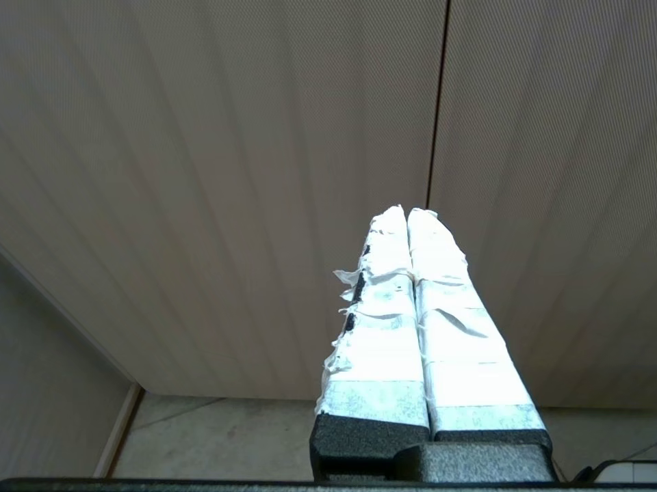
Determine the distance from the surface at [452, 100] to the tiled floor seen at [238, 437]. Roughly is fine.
about 79 cm
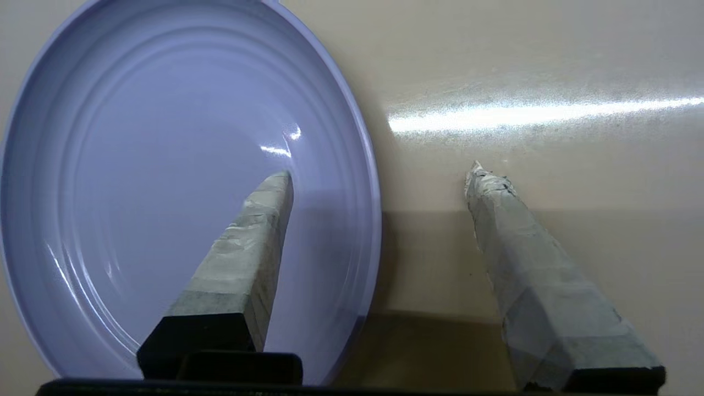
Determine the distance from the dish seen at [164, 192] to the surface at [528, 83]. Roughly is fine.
about 17 cm
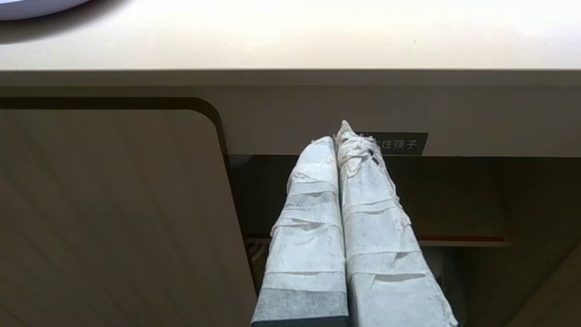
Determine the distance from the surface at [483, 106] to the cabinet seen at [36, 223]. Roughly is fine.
about 48 cm
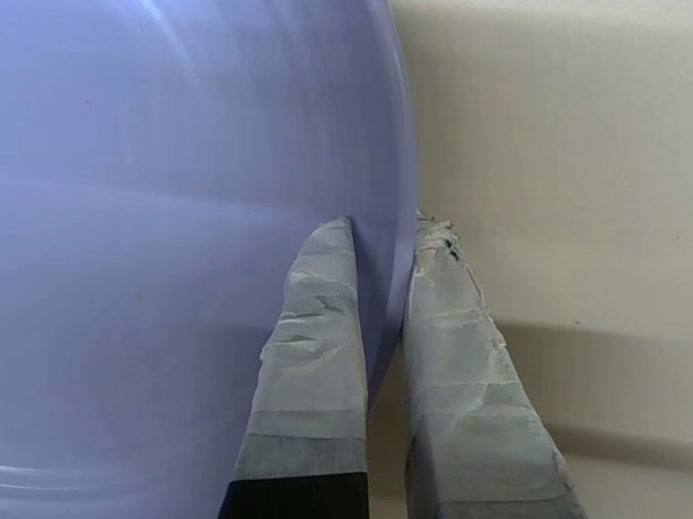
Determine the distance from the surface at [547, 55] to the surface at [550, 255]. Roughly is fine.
about 4 cm
